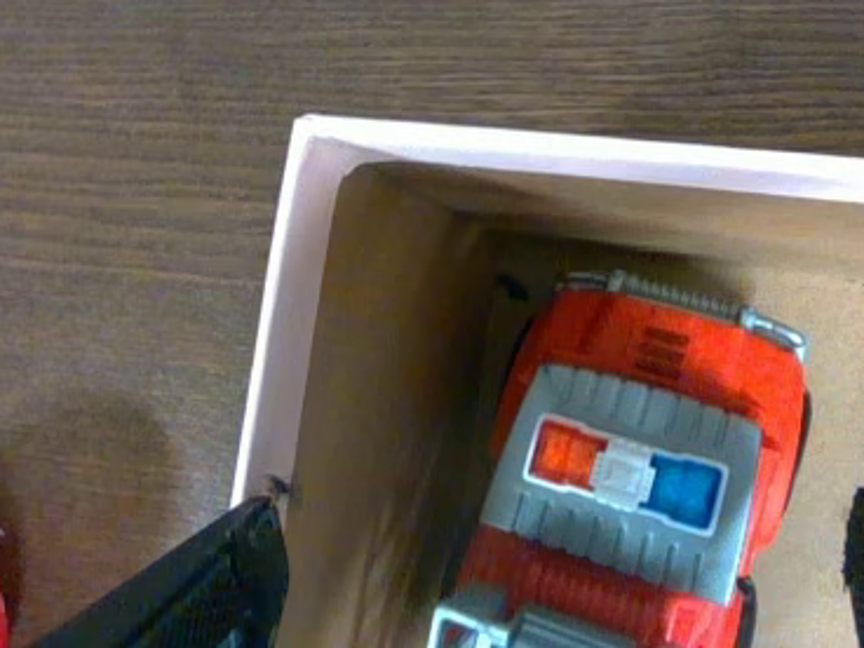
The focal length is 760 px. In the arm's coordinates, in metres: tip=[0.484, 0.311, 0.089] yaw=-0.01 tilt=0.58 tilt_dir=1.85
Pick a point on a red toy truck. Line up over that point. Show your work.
Red toy truck: pixel (653, 402)
Where the gripper would land: (572, 503)
Error right in the picture ≈ 0.013 m
Error up in the picture ≈ 0.015 m
Picture right, in the arm's axes = (cos(yaw), sin(yaw)) = (cos(-0.01), sin(-0.01)) = (1.000, -0.010)
Picture up, in the arm's axes = (-sin(yaw), cos(yaw)) = (0.010, 1.000)
Move = error right × picture right + error up × picture up = 0.013 × (1.000, -0.010) + 0.015 × (0.010, 1.000) = (0.013, 0.015) m
New position = tip + move = (0.484, 0.311) + (0.013, 0.015) = (0.497, 0.326) m
Length of the move = √(0.013² + 0.015²) = 0.01985 m
Lined up to begin with (within 0.02 m)? 0.01985 < 0.02, so yes
